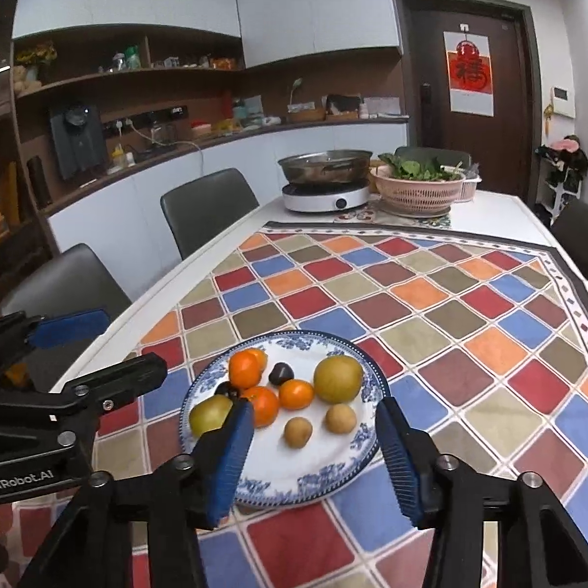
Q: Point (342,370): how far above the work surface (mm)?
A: 45 millimetres
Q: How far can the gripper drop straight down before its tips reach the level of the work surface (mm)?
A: 143 millimetres
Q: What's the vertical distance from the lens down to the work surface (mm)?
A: 251 millimetres
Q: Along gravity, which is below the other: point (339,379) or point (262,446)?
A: point (262,446)
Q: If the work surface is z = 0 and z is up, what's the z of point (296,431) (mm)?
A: 24 millimetres
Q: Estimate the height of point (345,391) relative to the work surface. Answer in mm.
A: 31 millimetres
